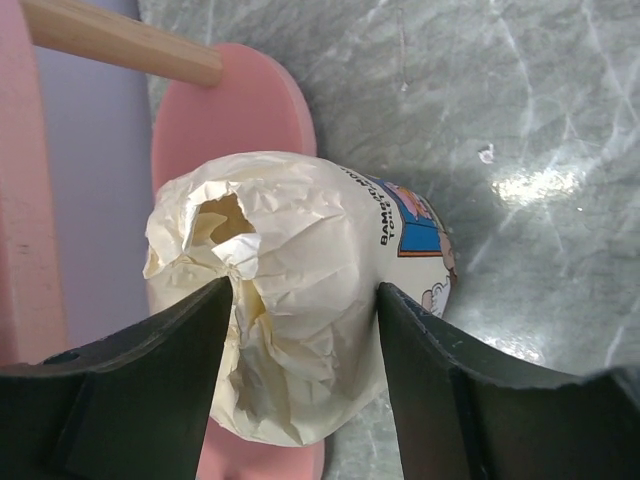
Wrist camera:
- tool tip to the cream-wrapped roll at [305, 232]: 0.03 metres
